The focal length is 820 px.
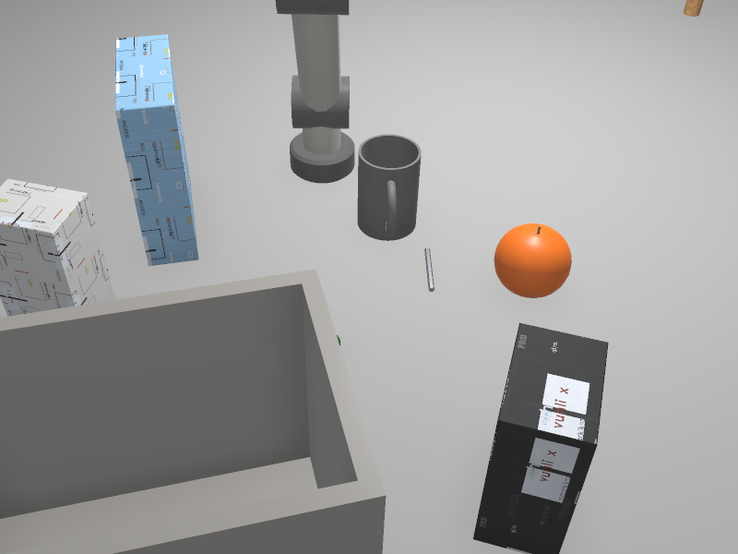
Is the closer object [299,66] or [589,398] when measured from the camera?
[589,398]

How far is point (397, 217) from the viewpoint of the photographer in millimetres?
959

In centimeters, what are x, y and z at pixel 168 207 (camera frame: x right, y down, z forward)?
(-21.8, -7.6, 88.9)

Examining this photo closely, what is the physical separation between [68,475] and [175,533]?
0.891 feet

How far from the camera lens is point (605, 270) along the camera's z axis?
94.9cm

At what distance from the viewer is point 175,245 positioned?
92.6 centimetres

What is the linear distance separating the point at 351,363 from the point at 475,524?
0.213 m

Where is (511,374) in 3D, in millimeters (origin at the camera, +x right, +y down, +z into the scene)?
(107, 73, 614)

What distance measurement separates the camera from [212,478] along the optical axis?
0.728 m

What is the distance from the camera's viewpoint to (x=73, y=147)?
3.650 feet

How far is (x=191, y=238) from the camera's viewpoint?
924 mm

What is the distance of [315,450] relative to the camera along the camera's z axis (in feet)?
2.250

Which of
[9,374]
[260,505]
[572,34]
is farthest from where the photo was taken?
[572,34]

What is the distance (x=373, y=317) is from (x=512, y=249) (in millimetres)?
166

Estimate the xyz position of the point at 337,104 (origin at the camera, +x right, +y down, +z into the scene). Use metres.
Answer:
(-0.039, -0.210, 0.996)

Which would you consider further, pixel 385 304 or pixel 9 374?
pixel 385 304

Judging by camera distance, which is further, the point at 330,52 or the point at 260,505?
the point at 330,52

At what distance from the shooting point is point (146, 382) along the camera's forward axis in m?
0.629

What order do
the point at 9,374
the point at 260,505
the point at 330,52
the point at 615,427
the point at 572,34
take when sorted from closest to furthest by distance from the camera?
the point at 260,505 → the point at 9,374 → the point at 615,427 → the point at 330,52 → the point at 572,34

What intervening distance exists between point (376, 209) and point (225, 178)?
233 millimetres

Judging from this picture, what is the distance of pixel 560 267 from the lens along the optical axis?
2.842 ft

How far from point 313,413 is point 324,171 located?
1.496 feet

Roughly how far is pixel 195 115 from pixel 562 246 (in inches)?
23.02
